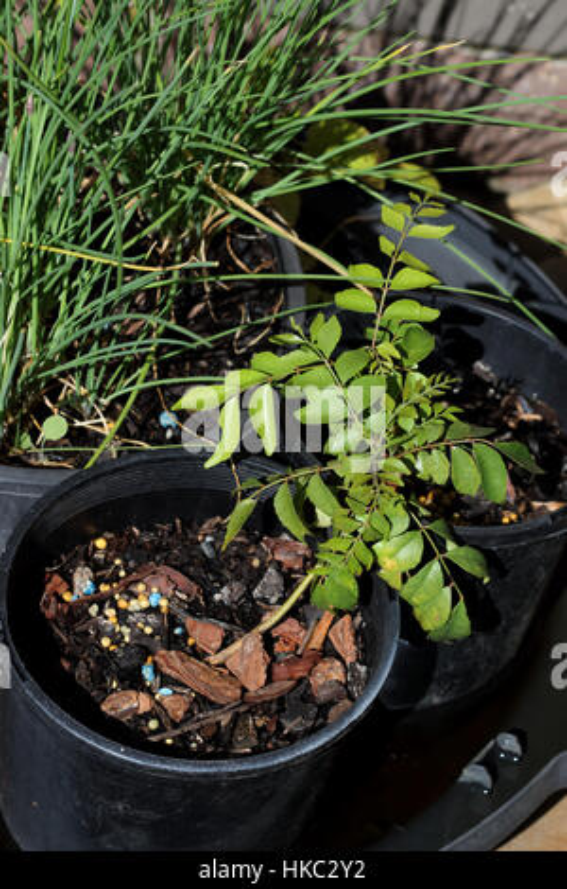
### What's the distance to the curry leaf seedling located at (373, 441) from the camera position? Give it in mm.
788 millimetres

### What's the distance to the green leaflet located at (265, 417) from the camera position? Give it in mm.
747 millimetres

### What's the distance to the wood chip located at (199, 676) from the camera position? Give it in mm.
837 millimetres

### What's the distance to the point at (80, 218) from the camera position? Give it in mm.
828 millimetres

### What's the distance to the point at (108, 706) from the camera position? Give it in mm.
820 millimetres

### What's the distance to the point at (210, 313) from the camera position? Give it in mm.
983 millimetres

